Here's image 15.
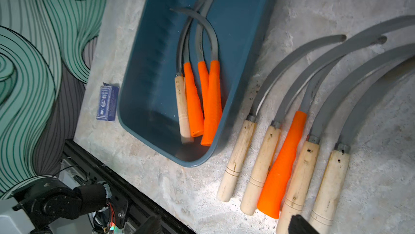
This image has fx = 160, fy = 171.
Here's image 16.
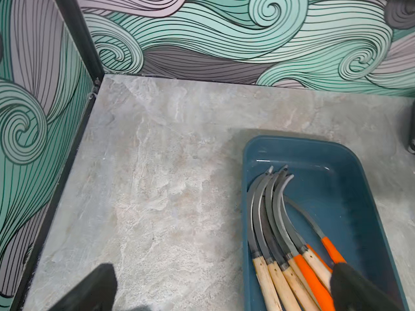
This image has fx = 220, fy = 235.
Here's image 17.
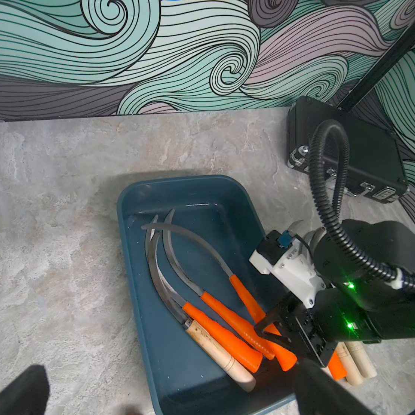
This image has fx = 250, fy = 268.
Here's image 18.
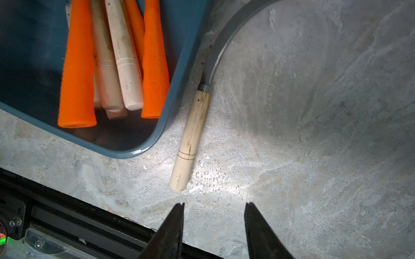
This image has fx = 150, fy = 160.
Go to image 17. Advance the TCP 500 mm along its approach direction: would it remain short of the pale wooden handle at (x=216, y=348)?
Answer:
No
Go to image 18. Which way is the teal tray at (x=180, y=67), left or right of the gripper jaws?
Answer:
It's left for the teal tray at (x=180, y=67).
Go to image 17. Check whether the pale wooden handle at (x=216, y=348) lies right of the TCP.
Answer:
Yes
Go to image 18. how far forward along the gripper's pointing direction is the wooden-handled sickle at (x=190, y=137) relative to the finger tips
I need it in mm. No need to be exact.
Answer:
Around 98 mm forward.
